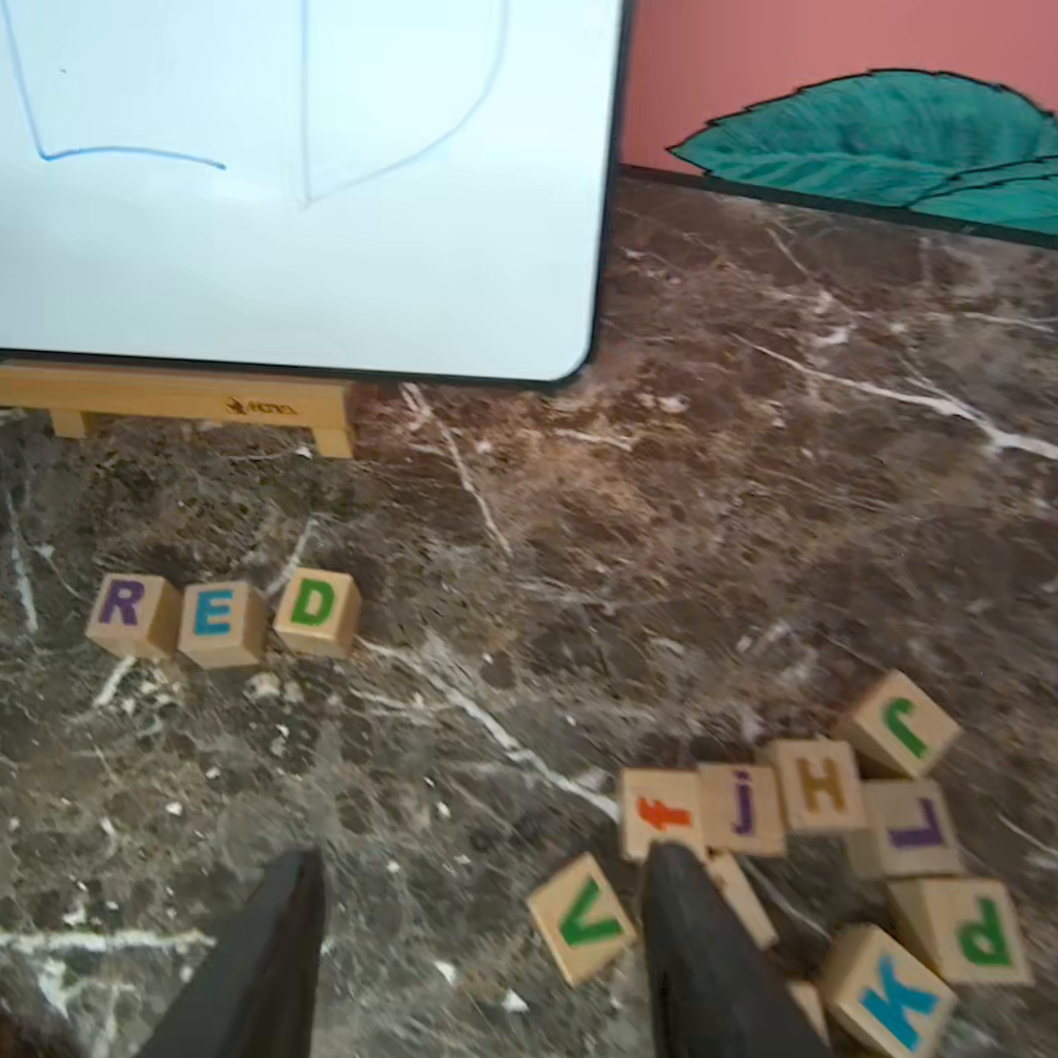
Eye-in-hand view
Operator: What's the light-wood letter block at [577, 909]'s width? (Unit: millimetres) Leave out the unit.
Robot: 30
